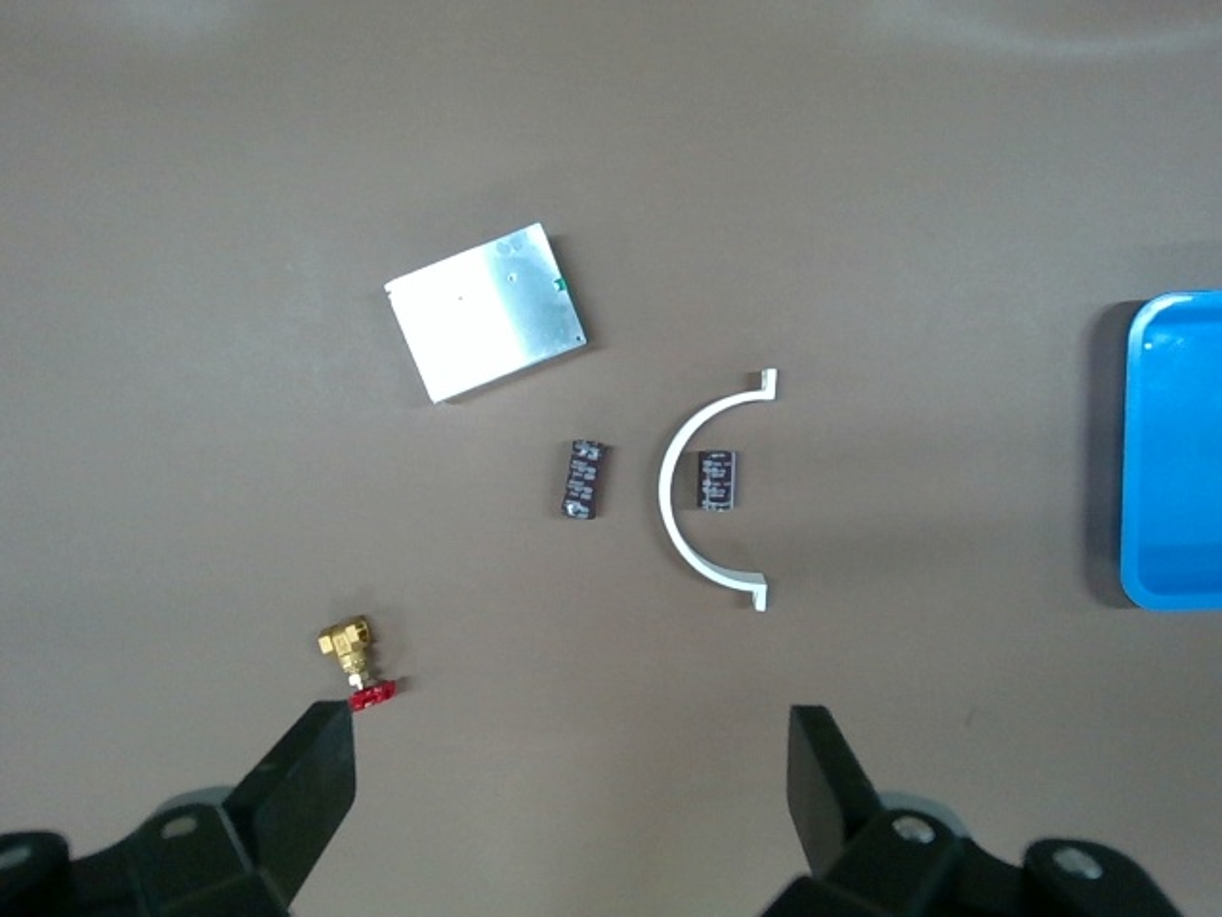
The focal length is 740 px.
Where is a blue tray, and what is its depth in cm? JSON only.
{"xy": [1173, 392], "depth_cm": 62.6}
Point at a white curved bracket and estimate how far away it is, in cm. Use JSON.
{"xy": [745, 581], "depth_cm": 61.7}
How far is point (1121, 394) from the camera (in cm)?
62.8
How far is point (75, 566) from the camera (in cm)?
62.4
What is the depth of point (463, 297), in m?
0.570
